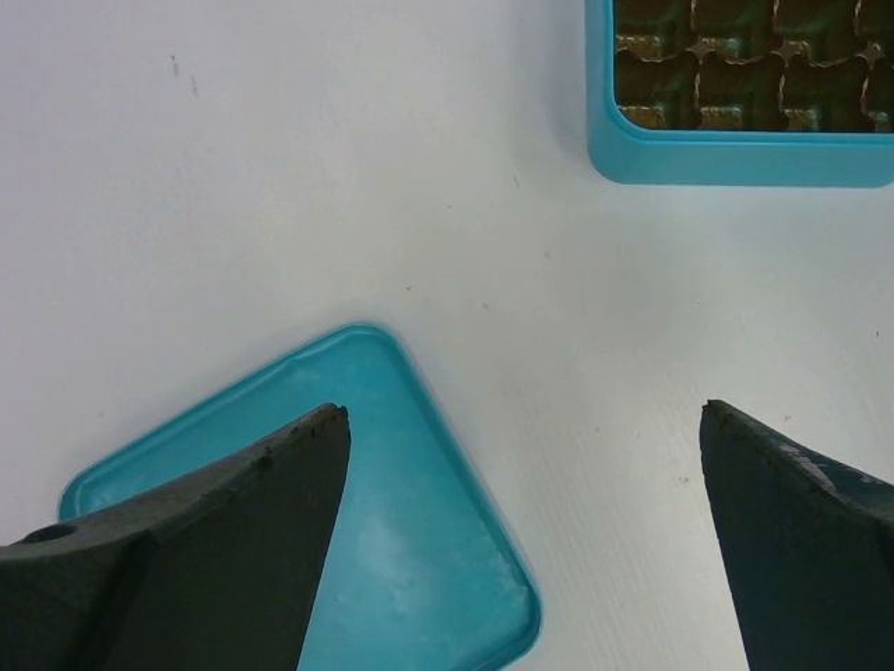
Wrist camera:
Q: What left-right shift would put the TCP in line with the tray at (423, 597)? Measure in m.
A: 0.051 m to the left
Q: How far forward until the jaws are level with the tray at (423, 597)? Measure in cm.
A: around 1.0 cm
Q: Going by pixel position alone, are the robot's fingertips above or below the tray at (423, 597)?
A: above
